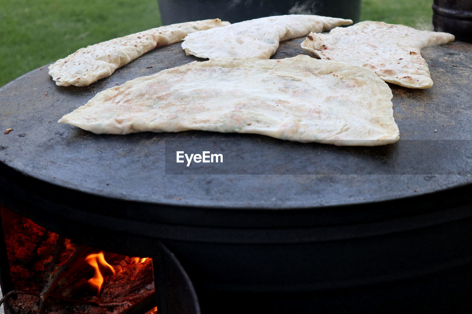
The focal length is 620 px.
the flatbread at (250, 102) distance to camera: 73 centimetres
the surface at (10, 172) depth value: 68 centimetres
the surface at (294, 155) camera depth: 66 centimetres
